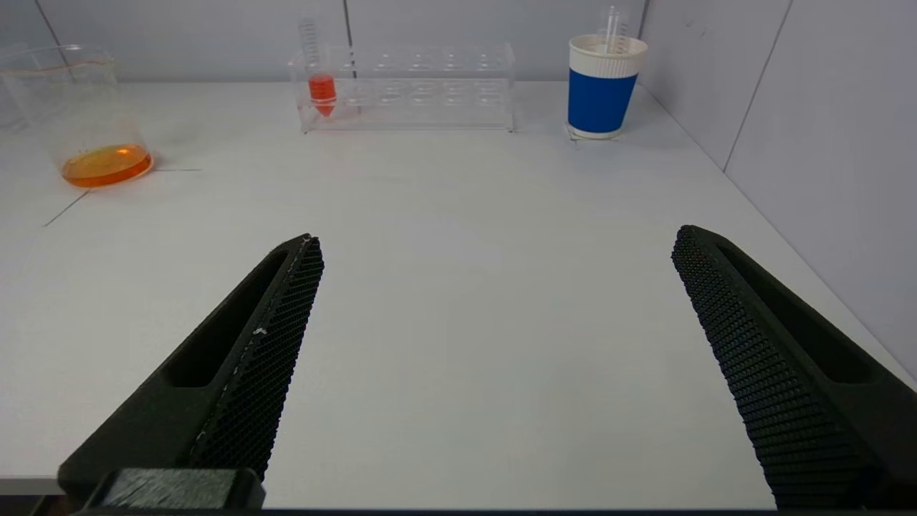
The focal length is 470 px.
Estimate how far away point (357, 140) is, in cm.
50.2
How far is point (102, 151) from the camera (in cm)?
41.4
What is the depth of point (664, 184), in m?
0.431
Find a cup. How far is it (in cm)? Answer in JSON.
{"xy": [603, 70], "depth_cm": 44.9}
